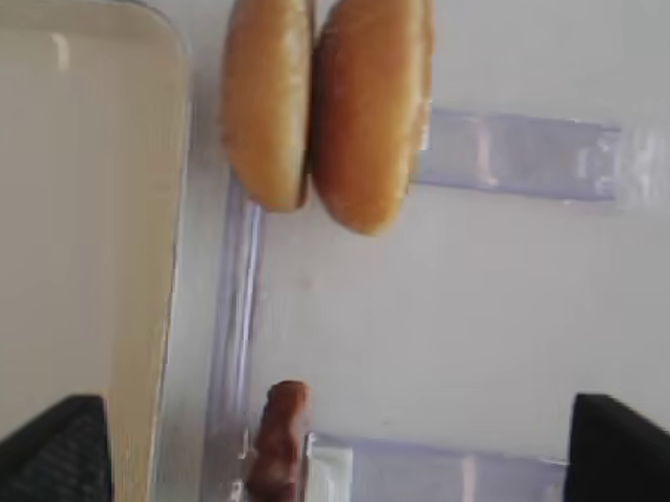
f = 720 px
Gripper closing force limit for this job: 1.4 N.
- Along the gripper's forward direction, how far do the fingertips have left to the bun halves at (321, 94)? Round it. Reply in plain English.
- Still 14 cm.
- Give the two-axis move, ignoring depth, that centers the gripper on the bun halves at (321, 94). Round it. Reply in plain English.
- 1 cm to the left and 4 cm up.
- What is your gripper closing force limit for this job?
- The gripper closing force limit is 1.4 N.
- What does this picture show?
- It shows two golden-brown bun pieces side by side, a reddish-brown sausage-like item, clear plastic holders and a beige tray on a pale surface, with dark gripper tips at the lower corners.
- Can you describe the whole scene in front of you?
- You are looking down at a pale work surface with a beige tray along the left side and clear, slightly purple-tinted plastic pieces beside it. Two golden-brown bun pieces stand side by side near the top, and a reddish-brown sausage-like item sits near the bottom. Your dark gripper tips are visible at the lower left and lower right corners.
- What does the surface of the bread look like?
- It looks smooth and slightly shiny, with a golden-brown crust.
